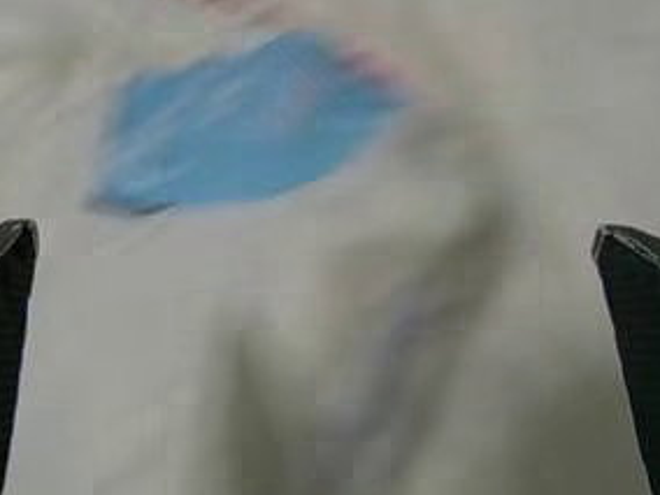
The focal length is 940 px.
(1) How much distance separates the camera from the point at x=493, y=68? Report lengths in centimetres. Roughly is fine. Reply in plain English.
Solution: In this image, the depth of the point at x=493, y=68 is roughly 36 centimetres.
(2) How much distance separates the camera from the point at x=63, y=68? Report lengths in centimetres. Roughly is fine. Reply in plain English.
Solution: In this image, the depth of the point at x=63, y=68 is roughly 31 centimetres.
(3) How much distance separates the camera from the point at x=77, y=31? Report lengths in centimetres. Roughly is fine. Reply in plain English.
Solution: In this image, the depth of the point at x=77, y=31 is roughly 32 centimetres.
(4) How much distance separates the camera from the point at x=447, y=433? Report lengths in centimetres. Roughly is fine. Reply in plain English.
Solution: In this image, the depth of the point at x=447, y=433 is roughly 31 centimetres.
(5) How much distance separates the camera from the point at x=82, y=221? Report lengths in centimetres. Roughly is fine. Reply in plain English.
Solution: In this image, the depth of the point at x=82, y=221 is roughly 27 centimetres.
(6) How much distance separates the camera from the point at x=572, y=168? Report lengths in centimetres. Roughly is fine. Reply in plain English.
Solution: In this image, the depth of the point at x=572, y=168 is roughly 34 centimetres.
